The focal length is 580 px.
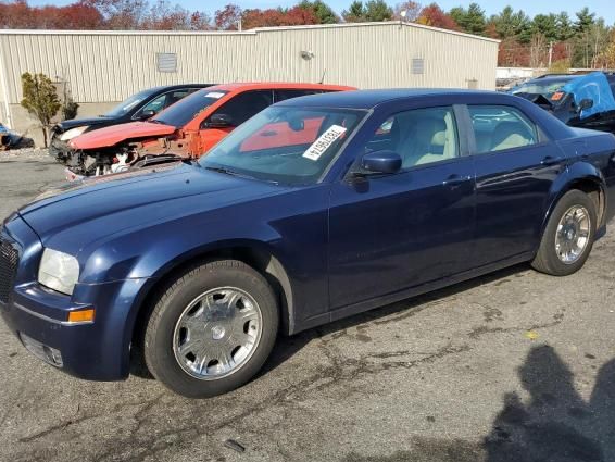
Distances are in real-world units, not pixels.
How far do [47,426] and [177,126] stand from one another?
5.88 metres

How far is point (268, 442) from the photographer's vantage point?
284 centimetres

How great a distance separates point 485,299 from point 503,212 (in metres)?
0.74

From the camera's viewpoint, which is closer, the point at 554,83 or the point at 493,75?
the point at 554,83

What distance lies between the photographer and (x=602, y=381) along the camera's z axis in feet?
11.1

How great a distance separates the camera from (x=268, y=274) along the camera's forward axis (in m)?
3.40

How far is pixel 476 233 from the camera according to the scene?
4.21m

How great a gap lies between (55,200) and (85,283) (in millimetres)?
984

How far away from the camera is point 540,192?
182 inches

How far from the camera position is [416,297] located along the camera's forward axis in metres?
4.69

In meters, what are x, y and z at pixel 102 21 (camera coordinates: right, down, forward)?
(-24.99, -25.59, 70.79)

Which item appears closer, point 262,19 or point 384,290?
point 384,290

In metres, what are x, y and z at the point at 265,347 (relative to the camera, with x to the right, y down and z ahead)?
(-0.24, 0.67, 3.36)

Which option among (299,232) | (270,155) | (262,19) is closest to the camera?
(299,232)

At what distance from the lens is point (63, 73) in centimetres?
1928

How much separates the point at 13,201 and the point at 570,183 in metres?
7.72

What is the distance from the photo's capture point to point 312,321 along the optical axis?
11.6 feet

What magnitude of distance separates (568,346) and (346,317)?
147 centimetres

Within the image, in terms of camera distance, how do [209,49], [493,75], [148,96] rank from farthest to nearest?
1. [493,75]
2. [209,49]
3. [148,96]

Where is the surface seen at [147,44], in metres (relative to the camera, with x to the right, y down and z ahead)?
(-5.68, -6.63, 20.59)

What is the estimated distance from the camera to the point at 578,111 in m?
11.3

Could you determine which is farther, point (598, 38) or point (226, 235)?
point (598, 38)

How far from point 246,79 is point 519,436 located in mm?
21399
